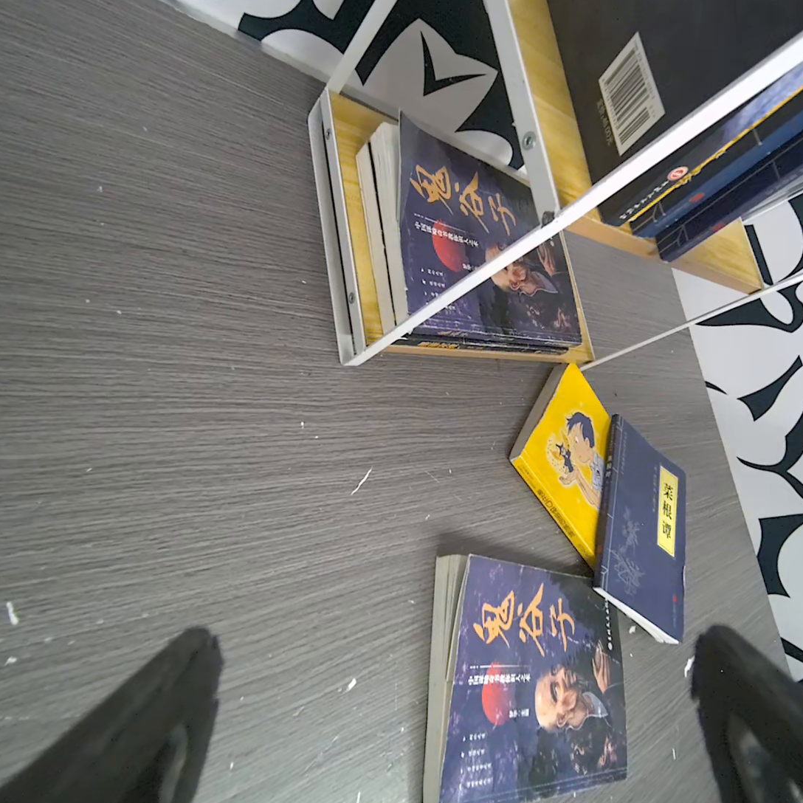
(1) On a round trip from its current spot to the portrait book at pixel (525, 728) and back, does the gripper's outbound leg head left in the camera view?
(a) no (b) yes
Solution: a
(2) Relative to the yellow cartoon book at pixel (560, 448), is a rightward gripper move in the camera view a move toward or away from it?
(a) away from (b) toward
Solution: b
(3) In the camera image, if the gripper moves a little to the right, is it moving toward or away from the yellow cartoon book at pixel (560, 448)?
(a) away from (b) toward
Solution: b
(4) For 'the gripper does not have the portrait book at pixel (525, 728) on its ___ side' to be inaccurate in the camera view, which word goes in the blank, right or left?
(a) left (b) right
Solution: b
